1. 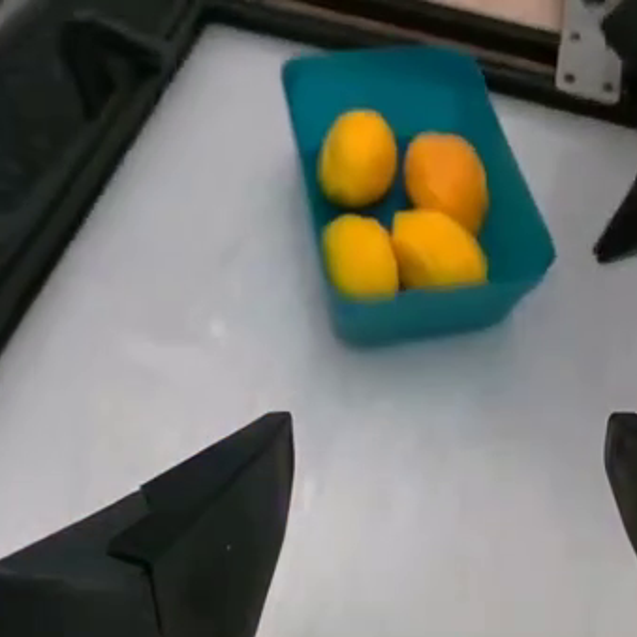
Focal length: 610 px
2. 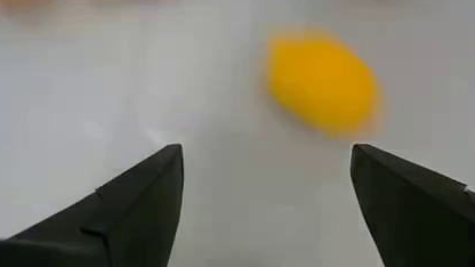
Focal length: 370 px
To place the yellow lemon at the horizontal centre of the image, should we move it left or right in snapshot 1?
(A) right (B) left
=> (B) left
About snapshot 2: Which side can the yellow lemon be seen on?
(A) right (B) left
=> (A) right
